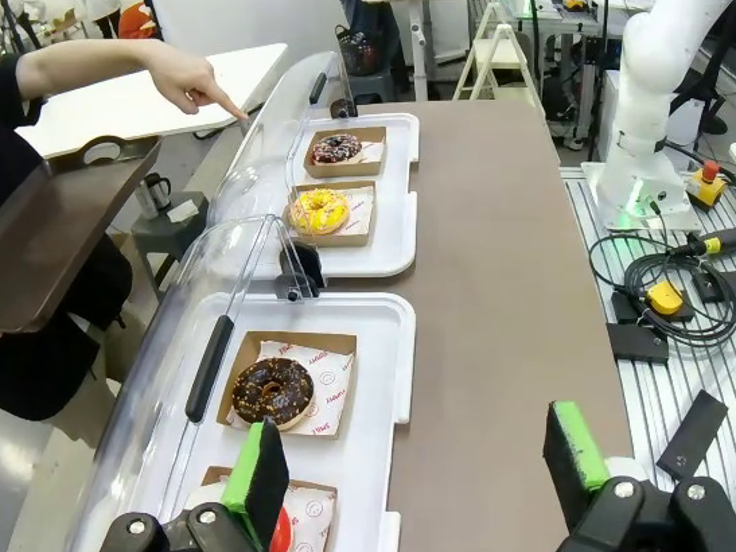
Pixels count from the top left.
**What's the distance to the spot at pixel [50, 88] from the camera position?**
23.0 inches

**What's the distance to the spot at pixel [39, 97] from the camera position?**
23.5 inches

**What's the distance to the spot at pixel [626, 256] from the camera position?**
33.0 inches

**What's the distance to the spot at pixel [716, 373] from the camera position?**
25.0 inches

